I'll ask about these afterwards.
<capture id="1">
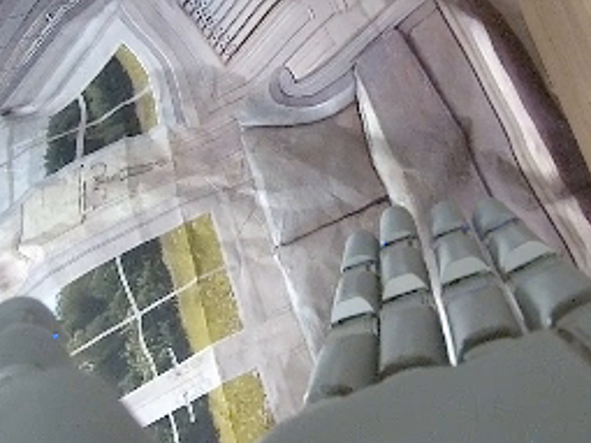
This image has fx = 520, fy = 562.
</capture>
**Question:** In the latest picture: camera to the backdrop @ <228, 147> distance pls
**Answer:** About 72.6 cm

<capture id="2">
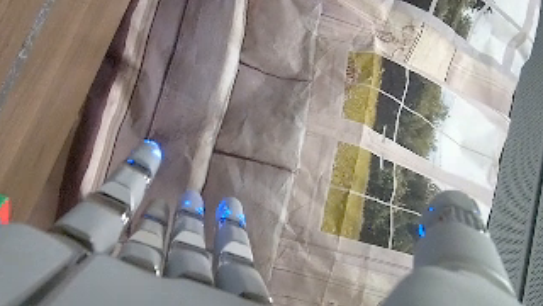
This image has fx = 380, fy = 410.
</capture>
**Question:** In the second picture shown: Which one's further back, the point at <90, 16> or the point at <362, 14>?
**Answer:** The point at <362, 14>

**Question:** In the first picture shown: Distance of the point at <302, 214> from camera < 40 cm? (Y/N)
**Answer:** N

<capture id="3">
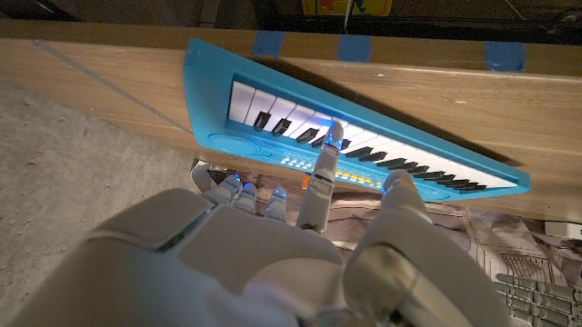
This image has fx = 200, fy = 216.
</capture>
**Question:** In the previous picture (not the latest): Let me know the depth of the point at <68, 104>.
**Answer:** About 50.7 cm

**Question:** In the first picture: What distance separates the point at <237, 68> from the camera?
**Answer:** About 78.4 cm

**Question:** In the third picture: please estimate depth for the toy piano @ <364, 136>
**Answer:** About 19.0 cm

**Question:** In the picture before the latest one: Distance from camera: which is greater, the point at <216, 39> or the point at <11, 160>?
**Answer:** The point at <216, 39>

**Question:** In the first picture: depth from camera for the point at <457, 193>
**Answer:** About 61.8 cm

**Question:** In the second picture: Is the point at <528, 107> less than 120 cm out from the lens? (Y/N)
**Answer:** N

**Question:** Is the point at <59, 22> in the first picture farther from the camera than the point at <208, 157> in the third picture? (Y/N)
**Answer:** Y

